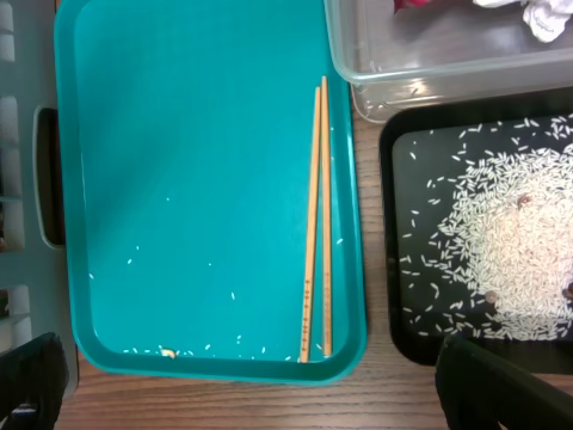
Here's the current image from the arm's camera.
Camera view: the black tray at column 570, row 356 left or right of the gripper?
Hmm, right.
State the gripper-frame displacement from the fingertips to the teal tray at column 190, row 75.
Should be 0.060m left, 0.037m up and 0.326m forward.
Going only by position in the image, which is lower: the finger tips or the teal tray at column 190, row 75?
The finger tips are lower in the image.
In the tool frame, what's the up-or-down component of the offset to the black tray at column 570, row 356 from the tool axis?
Offset is 0.134m down.
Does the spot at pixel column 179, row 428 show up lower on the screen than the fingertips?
Yes.
